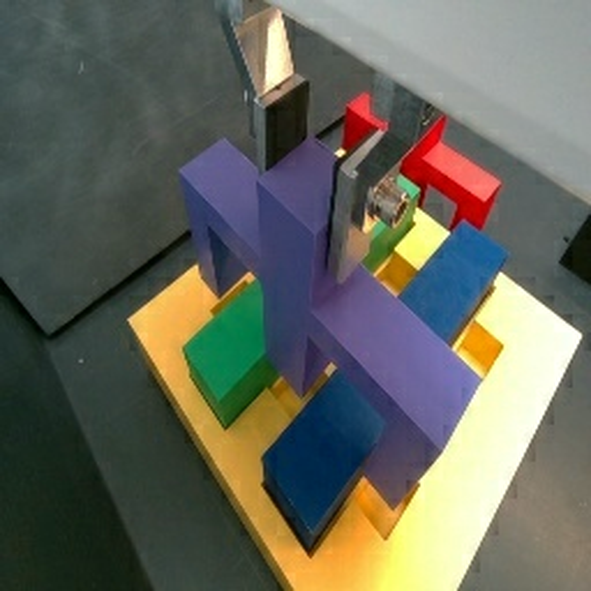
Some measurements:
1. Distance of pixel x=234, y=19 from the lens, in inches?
The camera is separated from pixel x=234, y=19 by 4.4 in.
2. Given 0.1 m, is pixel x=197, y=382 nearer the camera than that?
nope
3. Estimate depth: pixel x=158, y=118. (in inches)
From the viewpoint of this photo, pixel x=158, y=118 is 13.8 in away.
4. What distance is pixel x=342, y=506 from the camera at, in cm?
The depth of pixel x=342, y=506 is 19.6 cm.
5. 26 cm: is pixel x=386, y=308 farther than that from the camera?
nope
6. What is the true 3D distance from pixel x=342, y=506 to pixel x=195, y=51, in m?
The straight-line distance between pixel x=342, y=506 and pixel x=195, y=51 is 0.346 m.
